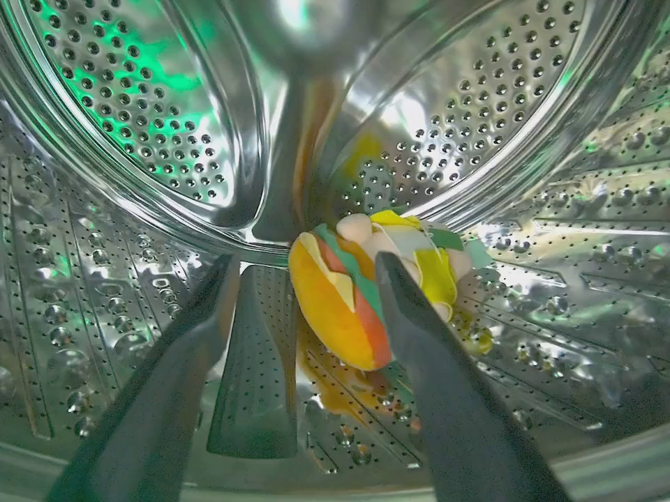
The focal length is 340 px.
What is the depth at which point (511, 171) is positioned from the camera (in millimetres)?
343

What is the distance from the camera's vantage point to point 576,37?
293mm

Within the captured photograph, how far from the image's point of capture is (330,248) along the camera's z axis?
10.39 inches

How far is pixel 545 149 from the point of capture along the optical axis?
12.94 inches

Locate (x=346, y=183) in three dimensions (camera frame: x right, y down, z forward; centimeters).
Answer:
(1.1, -7.3, 37.3)

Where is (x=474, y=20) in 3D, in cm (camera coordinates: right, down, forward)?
(12.3, -20.4, 30.0)

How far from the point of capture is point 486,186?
0.357m

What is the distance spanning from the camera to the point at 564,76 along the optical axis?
30.6 cm

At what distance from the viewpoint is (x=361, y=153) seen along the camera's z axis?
35.8cm

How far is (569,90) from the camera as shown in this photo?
1.023 ft

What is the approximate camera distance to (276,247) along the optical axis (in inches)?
14.45
